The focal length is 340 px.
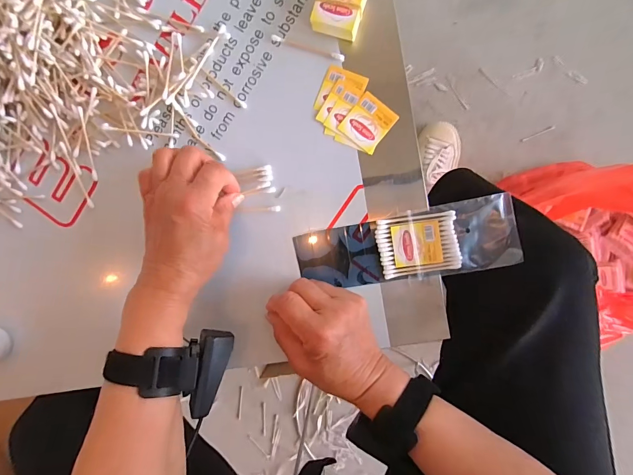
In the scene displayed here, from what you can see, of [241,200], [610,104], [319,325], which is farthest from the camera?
[610,104]

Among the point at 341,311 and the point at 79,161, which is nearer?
the point at 341,311

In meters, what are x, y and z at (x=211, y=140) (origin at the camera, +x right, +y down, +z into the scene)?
(-0.105, -0.097, 0.337)

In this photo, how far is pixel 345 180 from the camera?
1.069 feet

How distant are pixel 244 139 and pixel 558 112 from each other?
71.5cm

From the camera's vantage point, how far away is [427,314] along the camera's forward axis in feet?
1.069

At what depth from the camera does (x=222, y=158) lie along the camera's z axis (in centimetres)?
33.4

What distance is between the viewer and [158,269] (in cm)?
27.2

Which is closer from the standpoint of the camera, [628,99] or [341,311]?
[341,311]

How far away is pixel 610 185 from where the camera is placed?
0.423 m

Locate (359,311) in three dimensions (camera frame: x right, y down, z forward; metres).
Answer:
(0.039, 0.066, 0.300)

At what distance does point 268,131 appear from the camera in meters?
0.331

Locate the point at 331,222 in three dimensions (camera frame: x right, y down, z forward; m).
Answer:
(0.015, -0.014, 0.329)

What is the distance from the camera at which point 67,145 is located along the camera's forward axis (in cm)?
34.4

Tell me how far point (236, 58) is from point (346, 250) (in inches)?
8.51

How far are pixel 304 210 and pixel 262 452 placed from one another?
0.745 metres

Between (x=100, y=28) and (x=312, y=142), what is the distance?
237mm

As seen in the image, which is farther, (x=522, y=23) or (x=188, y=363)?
(x=522, y=23)

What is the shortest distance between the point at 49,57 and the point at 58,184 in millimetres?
123

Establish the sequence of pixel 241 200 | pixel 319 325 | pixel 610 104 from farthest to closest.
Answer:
pixel 610 104
pixel 241 200
pixel 319 325

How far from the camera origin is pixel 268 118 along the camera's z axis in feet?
1.082

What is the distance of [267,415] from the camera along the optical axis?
816mm

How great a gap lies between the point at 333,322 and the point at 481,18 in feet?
2.562
